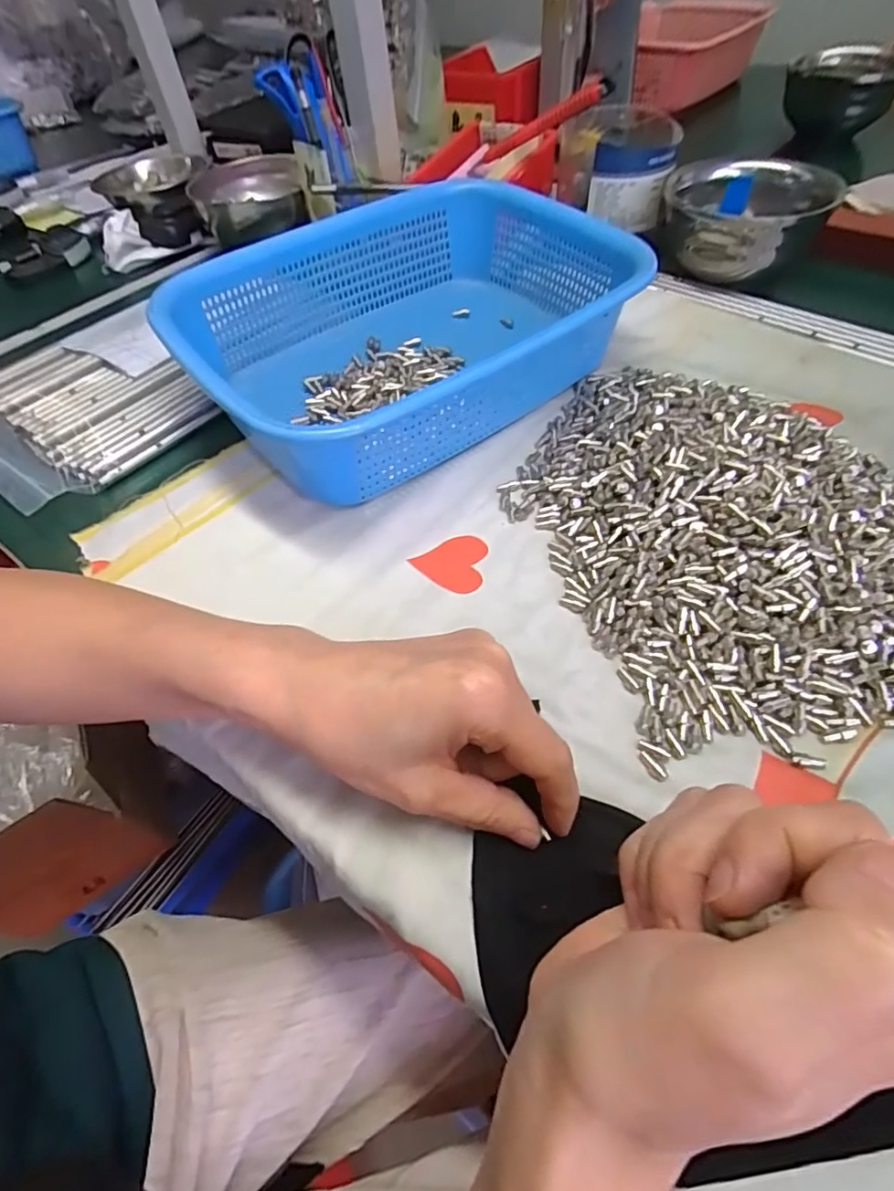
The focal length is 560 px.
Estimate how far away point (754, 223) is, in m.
0.422
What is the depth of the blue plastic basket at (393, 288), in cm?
37.7
